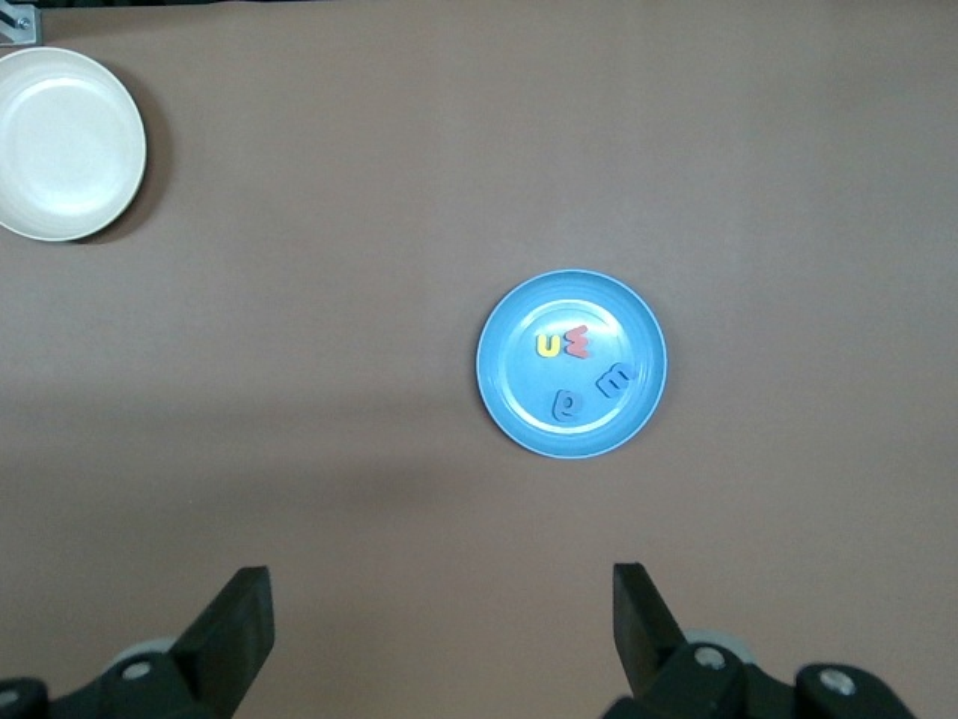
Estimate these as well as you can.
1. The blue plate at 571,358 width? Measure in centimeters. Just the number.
19.8
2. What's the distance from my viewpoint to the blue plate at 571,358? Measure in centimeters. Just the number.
61.9
